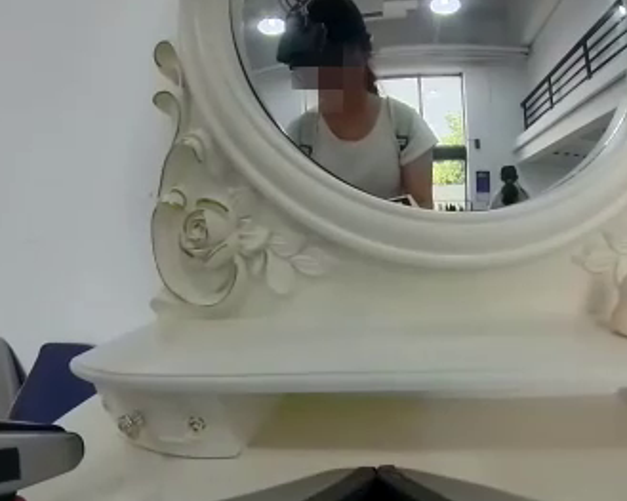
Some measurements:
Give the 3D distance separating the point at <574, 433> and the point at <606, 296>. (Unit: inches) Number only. 5.5
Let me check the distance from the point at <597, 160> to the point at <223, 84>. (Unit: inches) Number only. 14.0
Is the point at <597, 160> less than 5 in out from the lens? no
